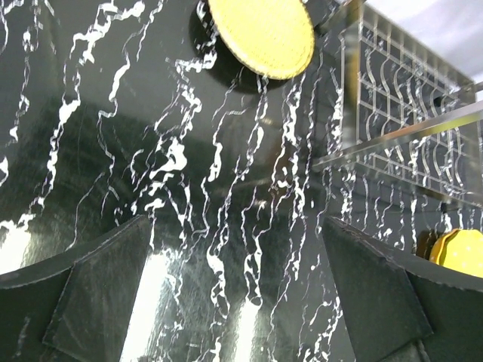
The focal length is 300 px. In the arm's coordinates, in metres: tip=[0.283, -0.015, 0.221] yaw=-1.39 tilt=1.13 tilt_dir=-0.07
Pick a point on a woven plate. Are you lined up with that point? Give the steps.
Woven plate: at (267, 33)
Where the gripper would land if lowered vertically: (149, 232)
Offset right in the picture ≈ 0.147 m
Offset up in the picture ≈ 0.302 m
Picture right, in the arm's axes = (cos(yaw), sin(yaw)) = (cos(-1.39), sin(-1.39)) = (0.180, -0.984)
Picture up, in the arm's axes = (-sin(yaw), cos(yaw)) = (0.984, 0.180)
Move = offset right · picture right + offset up · picture up = 0.147 · (0.180, -0.984) + 0.302 · (0.984, 0.180) = (0.324, -0.090) m
Goal = tip + move = (0.283, -0.015) + (0.324, -0.090) = (0.607, -0.105) m
Distance to move = √(0.324² + (-0.090)²) = 0.336 m
Lined up (within 0.02 m)? 0.336 ≥ 0.02, so no
